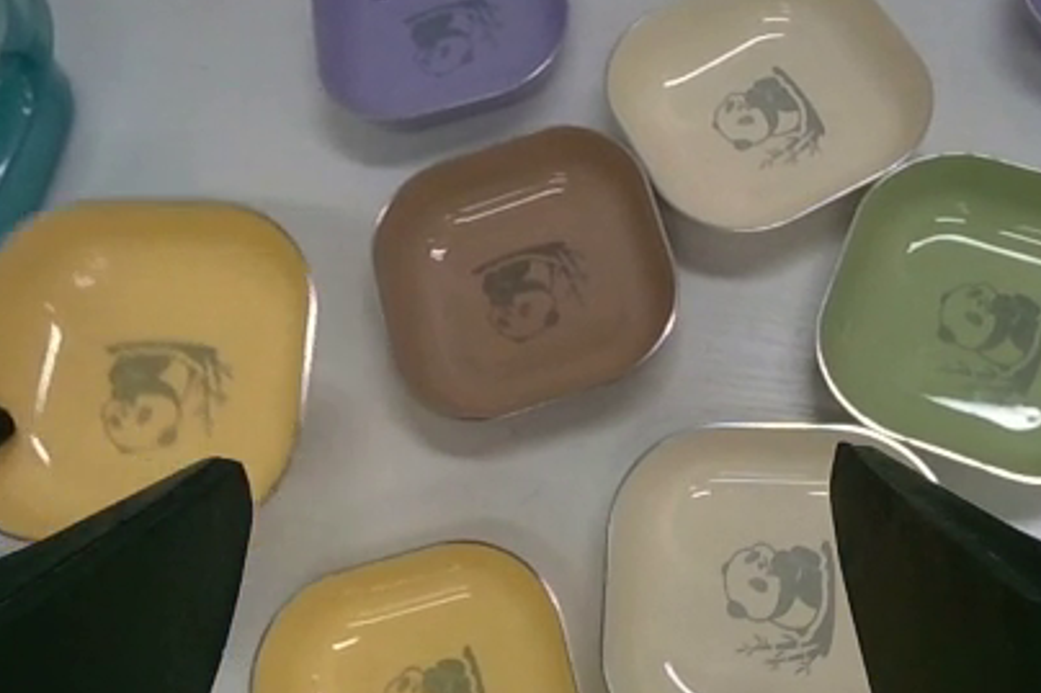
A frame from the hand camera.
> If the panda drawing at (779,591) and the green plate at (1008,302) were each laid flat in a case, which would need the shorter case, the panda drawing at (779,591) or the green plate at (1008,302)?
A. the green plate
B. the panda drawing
B
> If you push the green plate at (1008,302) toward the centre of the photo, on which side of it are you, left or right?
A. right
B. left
A
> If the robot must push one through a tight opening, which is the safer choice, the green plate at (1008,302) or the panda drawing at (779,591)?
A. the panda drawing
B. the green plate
A
